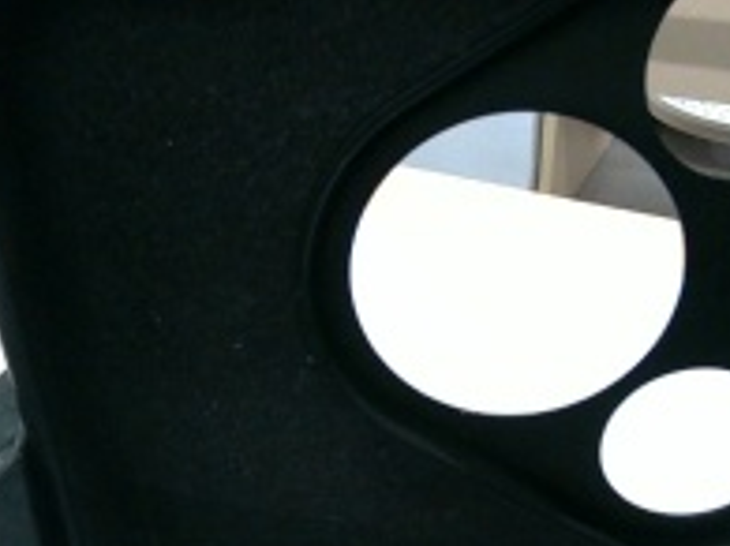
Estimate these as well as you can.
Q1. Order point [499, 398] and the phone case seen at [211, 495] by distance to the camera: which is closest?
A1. the phone case seen at [211, 495]

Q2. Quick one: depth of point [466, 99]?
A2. 6.1 centimetres

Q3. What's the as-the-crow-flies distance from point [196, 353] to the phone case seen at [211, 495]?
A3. 1.4 centimetres

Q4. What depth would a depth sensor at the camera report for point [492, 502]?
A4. 7.2 centimetres

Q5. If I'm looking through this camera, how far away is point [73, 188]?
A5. 6.5 centimetres

